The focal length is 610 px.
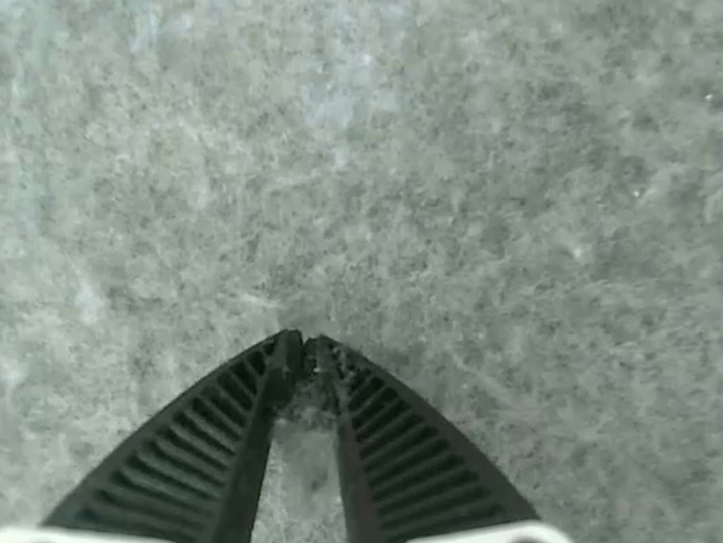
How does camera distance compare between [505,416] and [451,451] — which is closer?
[451,451]

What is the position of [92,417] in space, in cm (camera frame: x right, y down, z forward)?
(-6.5, 3.5, 14.8)

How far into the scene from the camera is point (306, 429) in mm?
146

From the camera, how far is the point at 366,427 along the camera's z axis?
0.348 ft

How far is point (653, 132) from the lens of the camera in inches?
5.38

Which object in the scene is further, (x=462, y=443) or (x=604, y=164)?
(x=604, y=164)

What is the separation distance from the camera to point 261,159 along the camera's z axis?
14.2cm

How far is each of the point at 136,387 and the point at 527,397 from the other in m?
0.091

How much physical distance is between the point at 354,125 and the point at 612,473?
0.097 m

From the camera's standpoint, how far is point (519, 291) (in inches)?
5.54

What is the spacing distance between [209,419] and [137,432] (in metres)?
0.012

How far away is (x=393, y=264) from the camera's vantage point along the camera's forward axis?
0.142 metres

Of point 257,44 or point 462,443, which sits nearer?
point 462,443

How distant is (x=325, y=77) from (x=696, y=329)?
0.326ft

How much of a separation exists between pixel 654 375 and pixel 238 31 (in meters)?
0.122

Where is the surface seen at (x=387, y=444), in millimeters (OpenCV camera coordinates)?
(4, 28, 101)

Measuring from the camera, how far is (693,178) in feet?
0.450

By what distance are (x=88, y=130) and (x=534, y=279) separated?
110mm

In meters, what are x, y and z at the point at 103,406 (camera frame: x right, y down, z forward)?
(-0.062, 0.033, 0.147)

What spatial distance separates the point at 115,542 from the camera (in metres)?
0.074

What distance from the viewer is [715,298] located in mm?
139
